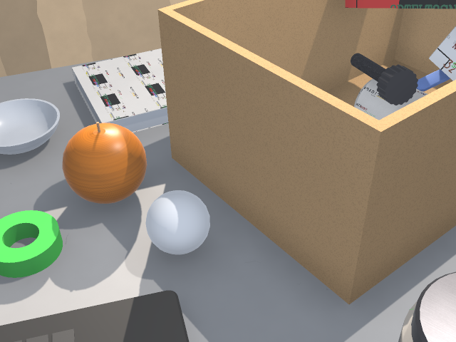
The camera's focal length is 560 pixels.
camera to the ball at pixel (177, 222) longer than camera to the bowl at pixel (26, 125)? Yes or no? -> No
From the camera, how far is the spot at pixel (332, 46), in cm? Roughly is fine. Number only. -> 69
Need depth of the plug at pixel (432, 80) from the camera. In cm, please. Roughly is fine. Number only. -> 62
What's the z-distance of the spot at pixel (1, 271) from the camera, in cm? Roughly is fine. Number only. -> 48
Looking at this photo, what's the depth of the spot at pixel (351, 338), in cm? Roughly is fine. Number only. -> 43
